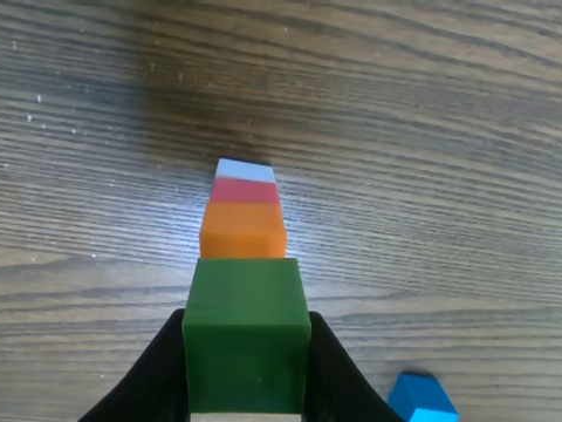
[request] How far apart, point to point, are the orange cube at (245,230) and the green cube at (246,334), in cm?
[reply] 4.2 centimetres.
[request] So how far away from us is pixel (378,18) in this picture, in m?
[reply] 0.168 metres.
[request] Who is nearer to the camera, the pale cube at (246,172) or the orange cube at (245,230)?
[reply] The orange cube.
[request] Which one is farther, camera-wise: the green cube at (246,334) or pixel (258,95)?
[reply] Pixel (258,95).
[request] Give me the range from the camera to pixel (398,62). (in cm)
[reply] 17.5 centimetres.
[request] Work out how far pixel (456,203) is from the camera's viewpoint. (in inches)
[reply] 7.9 inches.
